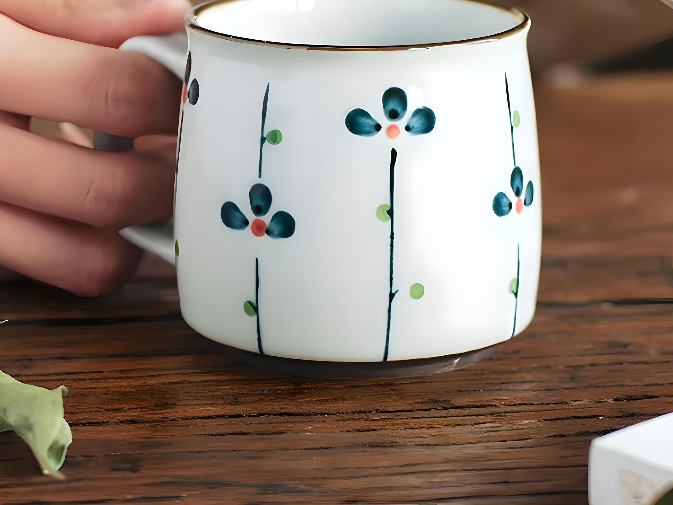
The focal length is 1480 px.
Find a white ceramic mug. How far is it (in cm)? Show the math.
Position in the image: (355, 177)
Edge pixels: (127, 43), (534, 279)
Size in the image = √((534 − 127)² + (279 − 43)²) = 470 px
Physical size ≈ 11.0 cm
Distance = focal length × physical size ÷ size in the image = 1480 × 11.0 ÷ 470 = 34.6 cm
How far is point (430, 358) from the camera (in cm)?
35.3
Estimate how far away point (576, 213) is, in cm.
48.0
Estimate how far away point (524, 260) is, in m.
0.360
